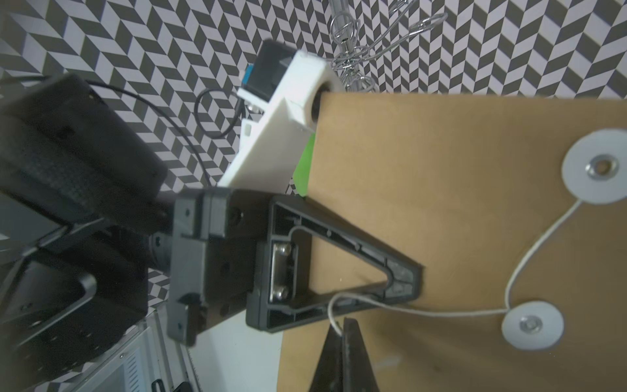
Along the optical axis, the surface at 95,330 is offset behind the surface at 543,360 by 5 centimetres.
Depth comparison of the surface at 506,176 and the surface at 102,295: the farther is the surface at 102,295.
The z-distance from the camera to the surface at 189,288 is 10 centimetres.
